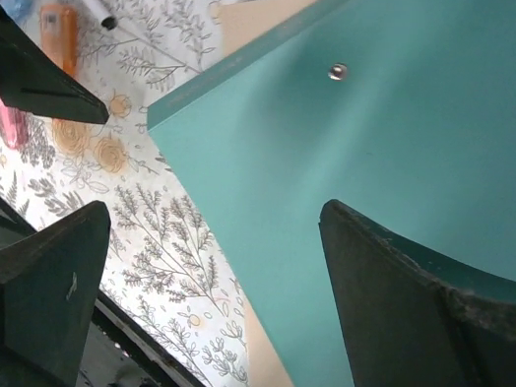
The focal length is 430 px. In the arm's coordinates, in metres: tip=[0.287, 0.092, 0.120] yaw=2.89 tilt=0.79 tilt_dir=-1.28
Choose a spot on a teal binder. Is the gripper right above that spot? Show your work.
Teal binder: pixel (463, 138)
Going straight down, the gripper lands at: (293, 158)
Gap right in the image ~ 0.078 m
Gap up in the image ~ 0.016 m
Image right, in the arm's axes = (cos(yaw), sin(yaw)) = (cos(2.89), sin(2.89)) = (-0.969, 0.249)
Image up, in the arm's axes = (-sin(yaw), cos(yaw)) = (-0.249, -0.969)
Move = gap right * image right + gap up * image up = 0.078 * (-0.969, 0.249) + 0.016 * (-0.249, -0.969) = (-0.080, 0.004) m
Goal = tip + move = (0.287, 0.092) + (-0.080, 0.004) = (0.207, 0.096) m
Length of the move = sqrt((-0.080)**2 + 0.004**2) = 0.080 m
Lined up (within 0.02 m)? 0.080 >= 0.02, so no
